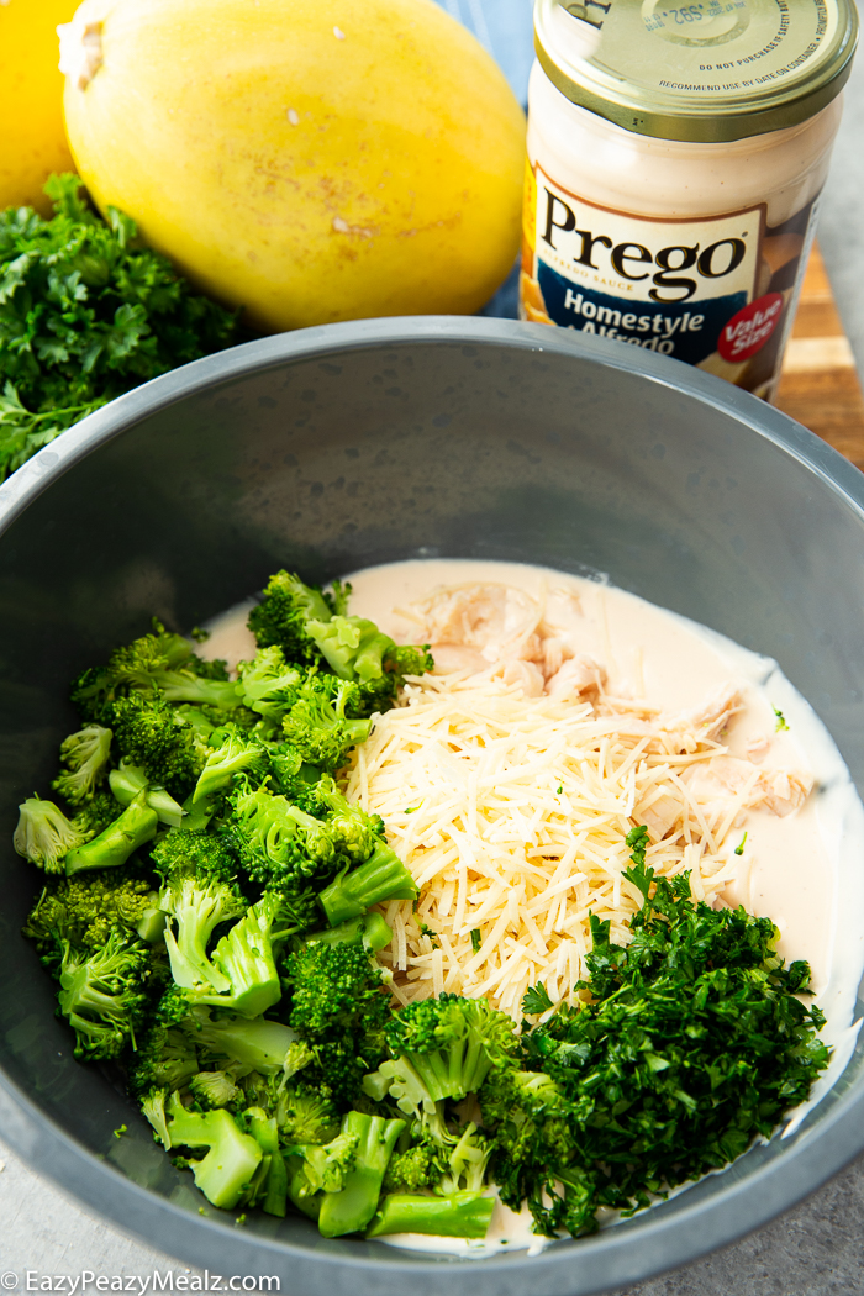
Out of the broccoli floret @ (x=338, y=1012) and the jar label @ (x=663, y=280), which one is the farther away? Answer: My answer is the jar label.
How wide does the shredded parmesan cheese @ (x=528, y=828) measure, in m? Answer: 0.116 m
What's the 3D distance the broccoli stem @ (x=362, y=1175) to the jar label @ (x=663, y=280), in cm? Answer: 29.8 cm or so.
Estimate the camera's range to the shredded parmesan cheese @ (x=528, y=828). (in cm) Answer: Maybe 45.2 cm.
